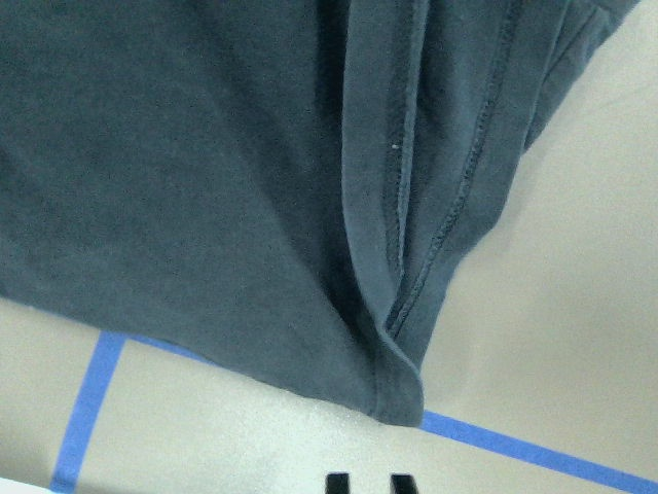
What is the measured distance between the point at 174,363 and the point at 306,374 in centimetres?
5.6

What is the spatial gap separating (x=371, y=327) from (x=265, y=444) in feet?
0.236

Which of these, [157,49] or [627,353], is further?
[627,353]

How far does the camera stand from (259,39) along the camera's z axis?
0.580 ft

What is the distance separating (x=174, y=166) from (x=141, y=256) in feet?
0.124

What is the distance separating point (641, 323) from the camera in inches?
9.08

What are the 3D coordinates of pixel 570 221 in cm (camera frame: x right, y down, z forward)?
(10.8, -1.1, 21.5)

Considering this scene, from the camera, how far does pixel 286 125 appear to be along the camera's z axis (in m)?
0.186

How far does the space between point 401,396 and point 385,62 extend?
14.3 cm

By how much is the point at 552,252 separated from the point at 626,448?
117mm

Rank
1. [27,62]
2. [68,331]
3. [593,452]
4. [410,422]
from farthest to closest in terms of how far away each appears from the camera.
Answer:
[593,452] → [410,422] → [68,331] → [27,62]

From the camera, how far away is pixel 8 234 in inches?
7.02

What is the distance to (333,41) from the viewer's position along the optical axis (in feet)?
0.594

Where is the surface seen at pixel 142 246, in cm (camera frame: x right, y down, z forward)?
(-7.4, 0.0, 18.6)

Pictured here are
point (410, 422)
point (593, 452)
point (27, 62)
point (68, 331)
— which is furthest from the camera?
point (593, 452)

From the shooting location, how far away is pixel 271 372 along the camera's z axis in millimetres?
203

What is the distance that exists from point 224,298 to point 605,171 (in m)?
0.176

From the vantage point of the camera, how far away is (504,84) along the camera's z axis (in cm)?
19.1

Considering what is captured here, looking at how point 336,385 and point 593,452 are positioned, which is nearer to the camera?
point 336,385

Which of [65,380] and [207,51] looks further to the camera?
[65,380]

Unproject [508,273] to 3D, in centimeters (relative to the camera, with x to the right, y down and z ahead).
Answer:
(8.0, 1.3, 21.5)

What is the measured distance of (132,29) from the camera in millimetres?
167

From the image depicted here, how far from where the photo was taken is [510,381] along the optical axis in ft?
0.741
